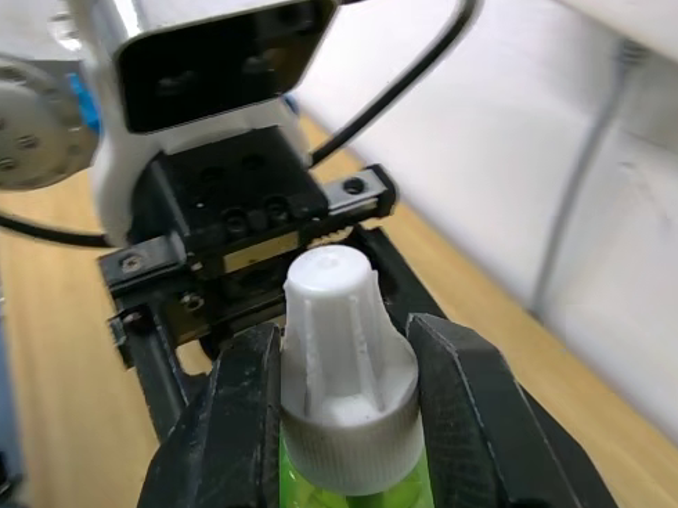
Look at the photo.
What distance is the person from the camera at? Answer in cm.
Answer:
no person in view
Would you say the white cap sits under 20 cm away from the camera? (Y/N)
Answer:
Y
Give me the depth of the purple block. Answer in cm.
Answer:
not in view
